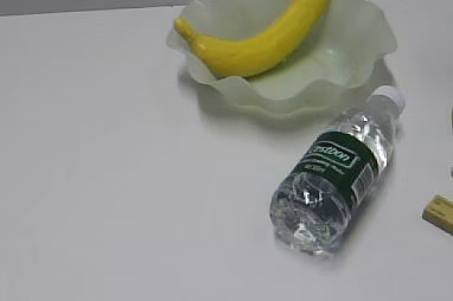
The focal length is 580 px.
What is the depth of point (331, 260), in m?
0.44
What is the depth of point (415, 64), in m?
0.62
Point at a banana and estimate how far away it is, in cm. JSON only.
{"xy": [250, 56], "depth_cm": 57.4}
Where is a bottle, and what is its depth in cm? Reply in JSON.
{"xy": [313, 204], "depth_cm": 41.5}
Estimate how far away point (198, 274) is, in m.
0.43
